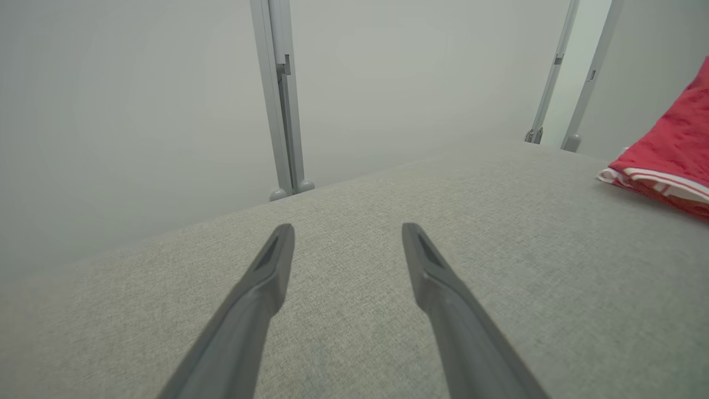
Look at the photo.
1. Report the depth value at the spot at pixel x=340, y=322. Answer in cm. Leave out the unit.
16.5
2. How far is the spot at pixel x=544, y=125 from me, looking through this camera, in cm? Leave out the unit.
103.6
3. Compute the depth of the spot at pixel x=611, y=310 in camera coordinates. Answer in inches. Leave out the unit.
6.7
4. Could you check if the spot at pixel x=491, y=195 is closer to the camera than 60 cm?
Yes
